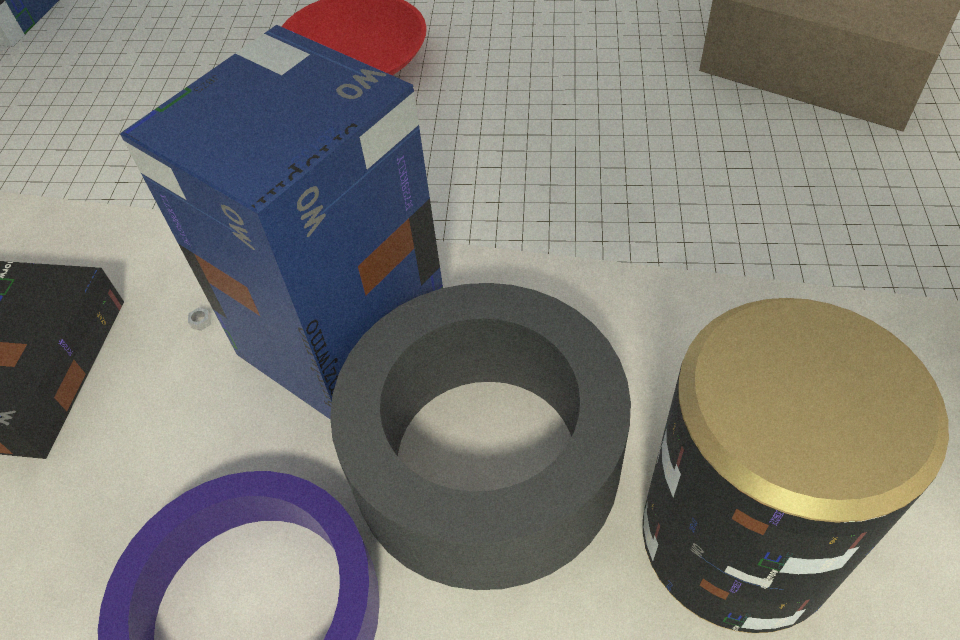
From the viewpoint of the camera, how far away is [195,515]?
31.1cm

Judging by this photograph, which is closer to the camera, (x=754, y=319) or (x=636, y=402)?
(x=754, y=319)

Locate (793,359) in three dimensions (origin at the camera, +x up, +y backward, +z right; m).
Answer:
(-0.012, -0.235, 0.092)

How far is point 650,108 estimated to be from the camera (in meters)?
0.476

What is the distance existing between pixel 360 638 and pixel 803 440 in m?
0.165

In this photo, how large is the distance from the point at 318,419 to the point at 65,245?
18.9 cm

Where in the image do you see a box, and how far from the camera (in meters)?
(294, 202), 0.260 meters

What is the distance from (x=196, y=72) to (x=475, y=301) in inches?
11.99

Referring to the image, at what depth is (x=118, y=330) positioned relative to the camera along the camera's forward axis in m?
0.397

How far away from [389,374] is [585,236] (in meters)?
0.151

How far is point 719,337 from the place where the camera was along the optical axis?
24.1 cm

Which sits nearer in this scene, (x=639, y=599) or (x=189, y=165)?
(x=189, y=165)

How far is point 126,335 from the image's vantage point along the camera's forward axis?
39.4cm

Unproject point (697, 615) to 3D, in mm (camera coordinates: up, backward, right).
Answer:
(-108, -295, 80)

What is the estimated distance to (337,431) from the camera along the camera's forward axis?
30.0cm

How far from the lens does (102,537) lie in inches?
13.06

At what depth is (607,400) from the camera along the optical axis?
0.302 metres

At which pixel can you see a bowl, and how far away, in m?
[364,30], 0.532 m

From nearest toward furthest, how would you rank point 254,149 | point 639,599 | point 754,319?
1. point 754,319
2. point 254,149
3. point 639,599
